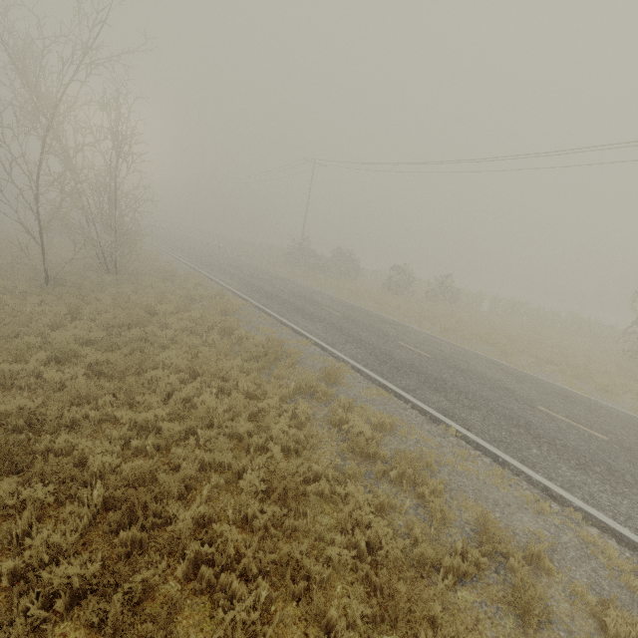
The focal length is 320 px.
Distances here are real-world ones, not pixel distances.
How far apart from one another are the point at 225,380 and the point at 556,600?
8.19 meters

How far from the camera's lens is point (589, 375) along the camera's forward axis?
48.2ft

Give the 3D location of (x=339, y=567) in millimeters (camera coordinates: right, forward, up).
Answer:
(299, 4664, -3637)

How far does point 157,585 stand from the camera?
161 inches

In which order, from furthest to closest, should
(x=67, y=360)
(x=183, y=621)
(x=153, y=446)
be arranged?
1. (x=67, y=360)
2. (x=153, y=446)
3. (x=183, y=621)

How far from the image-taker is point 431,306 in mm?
23828

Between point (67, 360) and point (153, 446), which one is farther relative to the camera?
point (67, 360)

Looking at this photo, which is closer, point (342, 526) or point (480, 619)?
point (480, 619)

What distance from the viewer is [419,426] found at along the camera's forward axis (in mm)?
8539

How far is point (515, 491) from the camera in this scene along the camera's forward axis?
666 cm

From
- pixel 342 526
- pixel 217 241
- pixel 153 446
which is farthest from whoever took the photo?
pixel 217 241

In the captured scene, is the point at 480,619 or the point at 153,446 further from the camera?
the point at 153,446

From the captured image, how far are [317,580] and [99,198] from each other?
21212 mm

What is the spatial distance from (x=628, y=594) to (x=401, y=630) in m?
3.73

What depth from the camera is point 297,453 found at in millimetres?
7000

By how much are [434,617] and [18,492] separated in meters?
6.37

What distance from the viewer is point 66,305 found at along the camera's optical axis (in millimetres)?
13180

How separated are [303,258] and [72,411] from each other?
101 feet

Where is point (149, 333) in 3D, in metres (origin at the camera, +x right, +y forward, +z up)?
(-6.16, 11.57, -0.52)

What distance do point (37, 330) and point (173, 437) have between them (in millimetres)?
7047

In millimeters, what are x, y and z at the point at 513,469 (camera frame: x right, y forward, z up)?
(4417, 7230, -3401)

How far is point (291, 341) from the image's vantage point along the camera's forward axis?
13227mm

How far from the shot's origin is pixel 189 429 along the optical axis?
277 inches
